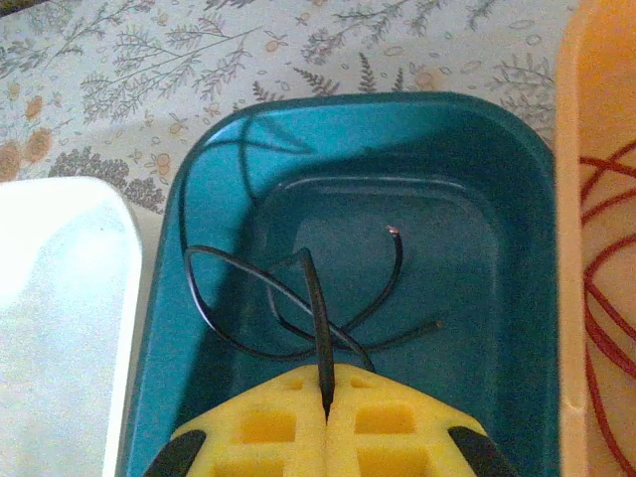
1. closest to cam between the spot at pixel (602, 126) and the spot at pixel (20, 249)?
Measured from the camera, the closer of the spot at pixel (602, 126) and the spot at pixel (20, 249) is the spot at pixel (602, 126).
2. Quick one: depth of the spot at pixel (378, 90)? Roughly is fine.
The spot at pixel (378, 90) appears at a camera distance of 23 centimeters.
3. What depth would a depth sensor at the camera report for the spot at pixel (428, 222)? Roughly is fine.
The camera depth at the spot at pixel (428, 222) is 20 centimeters.
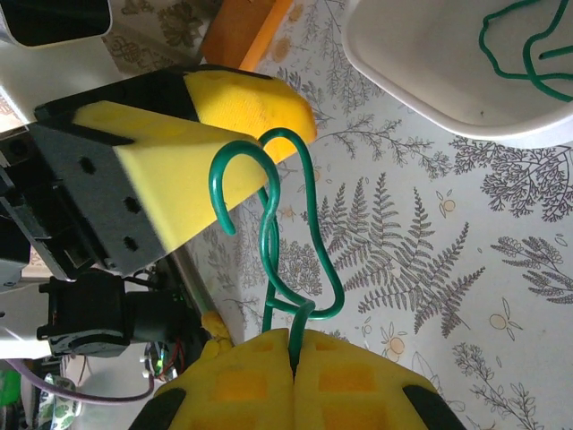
4. closest to cam between the spot at pixel (342, 274) and the spot at pixel (233, 247)?
Measured from the camera, the closer of the spot at pixel (342, 274) and the spot at pixel (233, 247) is the spot at pixel (342, 274).
5. Quick one: depth of the spot at pixel (300, 361)? Roughly is fine.
The spot at pixel (300, 361) appears at a camera distance of 7 centimeters.
6. What depth would a depth sensor at the camera report for the spot at pixel (303, 273)? Roughly is fine.
The camera depth at the spot at pixel (303, 273) is 31 centimeters.
